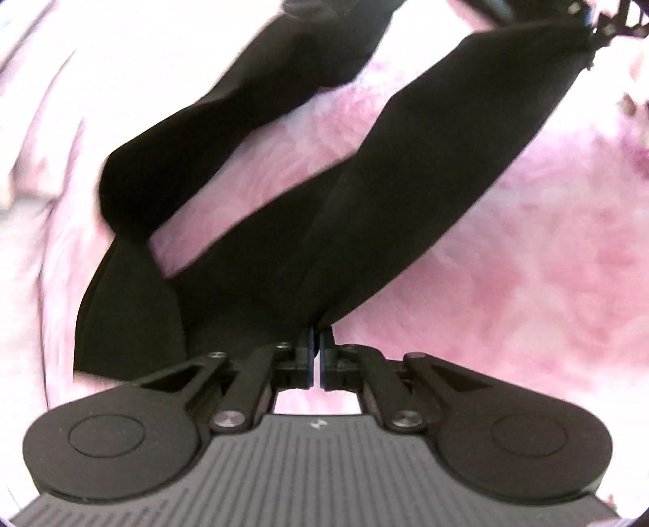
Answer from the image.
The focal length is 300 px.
sensor-to-point at (225, 290) distance:
21.4 cm.
depth difference (the point at (209, 338) farther than the point at (463, 407)):
15.1 cm.
the point at (150, 84) vs the point at (349, 143) farther:
The point at (150, 84).
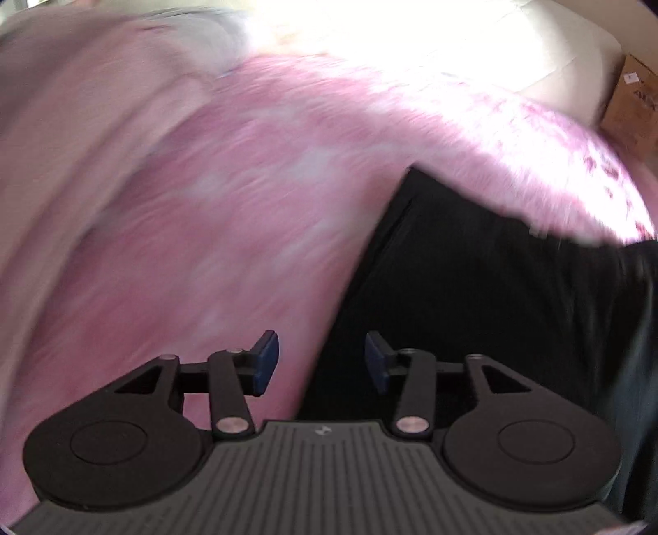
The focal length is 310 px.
sensor-to-point at (455, 142) distance:
34.1 cm.
the point at (446, 250) vs the point at (304, 363) farther:
The point at (446, 250).
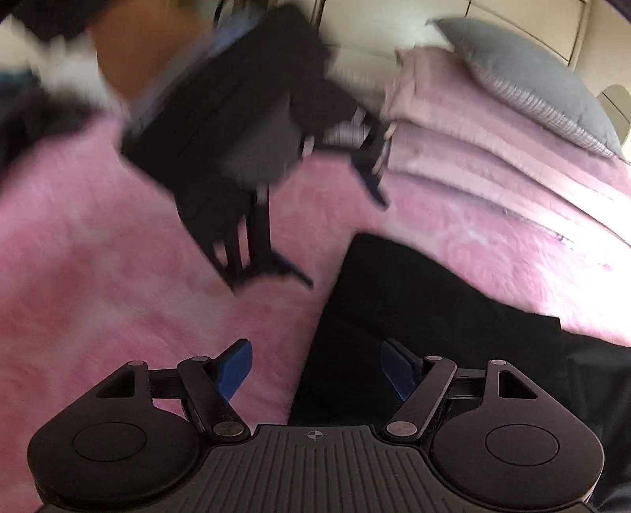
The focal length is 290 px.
sensor-to-point at (530, 358) distance:
23.0 cm.
the point at (470, 68) vs the point at (396, 369) farther:
The point at (470, 68).
